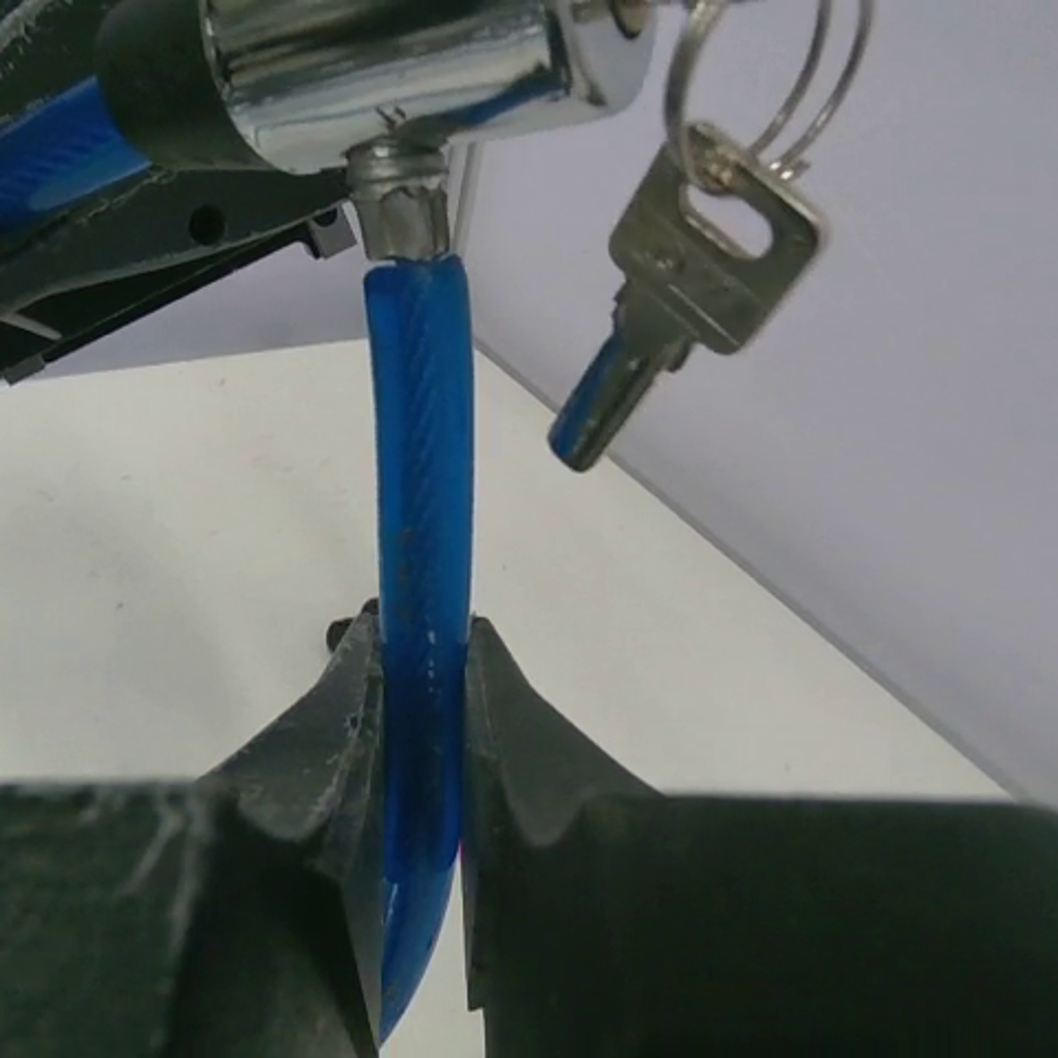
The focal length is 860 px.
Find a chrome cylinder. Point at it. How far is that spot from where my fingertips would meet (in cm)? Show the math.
Where the fingertips would meet: pixel (427, 637), depth ≈ 14.9 cm
Chrome cylinder: pixel (322, 78), depth ≈ 8.9 cm
Ahead = object depth - fingertip depth = 8.9 - 14.9 = -6.0 cm
Right of the fingertips ≈ -1.0 cm
Down from the fingertips ≈ -6.5 cm
Straight-line distance = √(ahead² + right² + down²) = √((-6.0)² + (-1.0)² + (-6.5)²) = 8.9 cm
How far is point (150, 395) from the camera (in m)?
0.72
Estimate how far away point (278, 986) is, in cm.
5.4
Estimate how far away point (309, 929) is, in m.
0.05
